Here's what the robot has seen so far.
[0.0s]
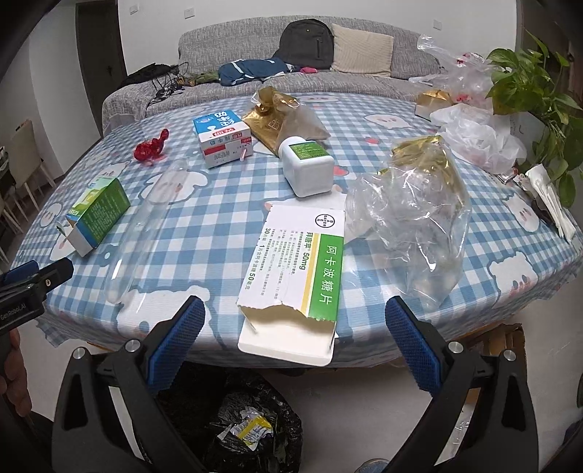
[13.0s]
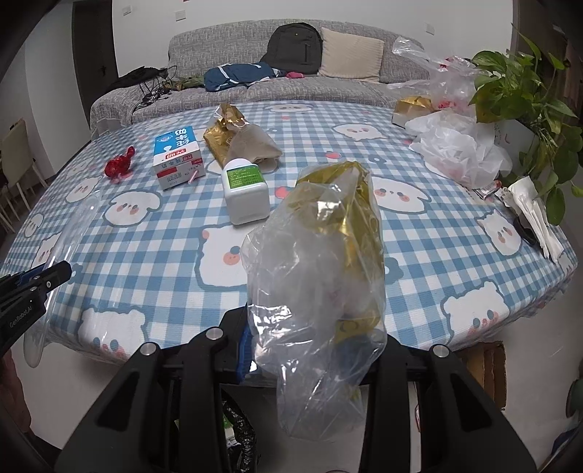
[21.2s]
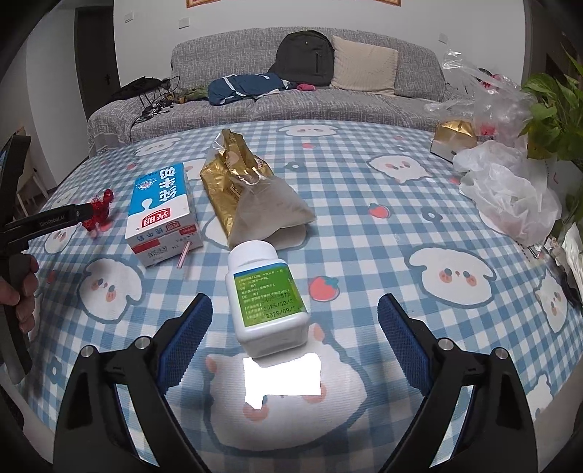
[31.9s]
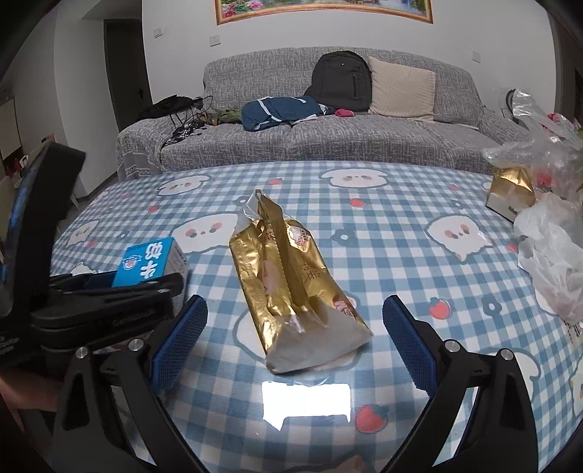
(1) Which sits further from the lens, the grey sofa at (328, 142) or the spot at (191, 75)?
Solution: The spot at (191, 75).
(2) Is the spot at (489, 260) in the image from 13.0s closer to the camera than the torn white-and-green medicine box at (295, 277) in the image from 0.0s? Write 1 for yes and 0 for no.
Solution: 0
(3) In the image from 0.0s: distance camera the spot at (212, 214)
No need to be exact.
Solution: 21 cm.
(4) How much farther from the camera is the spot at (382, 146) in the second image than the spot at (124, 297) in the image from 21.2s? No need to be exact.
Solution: 20 cm.
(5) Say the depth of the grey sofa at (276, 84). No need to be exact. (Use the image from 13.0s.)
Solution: 91 cm.
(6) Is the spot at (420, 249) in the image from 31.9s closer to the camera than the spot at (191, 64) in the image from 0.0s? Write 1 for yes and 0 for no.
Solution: 1
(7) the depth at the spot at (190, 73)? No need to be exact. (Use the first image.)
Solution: 112 cm.
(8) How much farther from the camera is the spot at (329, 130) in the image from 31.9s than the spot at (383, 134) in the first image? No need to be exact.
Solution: 46 cm.
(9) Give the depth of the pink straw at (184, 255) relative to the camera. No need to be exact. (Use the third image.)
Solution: 17 cm.
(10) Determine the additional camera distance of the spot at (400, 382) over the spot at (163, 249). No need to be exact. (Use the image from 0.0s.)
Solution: 28 cm.
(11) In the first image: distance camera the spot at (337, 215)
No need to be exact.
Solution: 17 cm.
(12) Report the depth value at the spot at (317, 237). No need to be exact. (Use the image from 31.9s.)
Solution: 26 cm.
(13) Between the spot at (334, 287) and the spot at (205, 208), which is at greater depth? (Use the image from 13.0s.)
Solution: The spot at (205, 208).
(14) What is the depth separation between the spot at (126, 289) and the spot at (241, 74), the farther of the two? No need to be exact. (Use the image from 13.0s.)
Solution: 82 cm.
